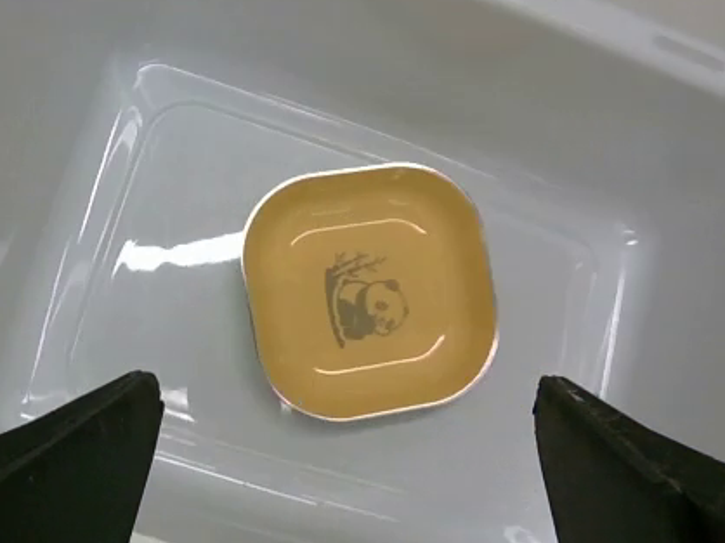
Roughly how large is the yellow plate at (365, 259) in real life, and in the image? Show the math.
True size: about 14.4 cm
Edge pixels: (348, 170), (391, 412)
Size in pixels = sqrt((391 - 348)^2 + (412 - 170)^2) = 246 px
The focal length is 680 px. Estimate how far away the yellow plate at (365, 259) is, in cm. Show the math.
Distance = focal length * true size / size in pixels = 680 * 14.4 / 246 = 39.8 cm
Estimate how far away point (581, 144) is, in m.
0.409
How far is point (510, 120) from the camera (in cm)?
40.5
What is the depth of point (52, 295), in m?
0.399
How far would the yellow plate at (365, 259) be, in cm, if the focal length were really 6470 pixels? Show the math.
Distance = focal length * true size / size in pixels = 6470 * 14.4 / 246 = 378.7 cm
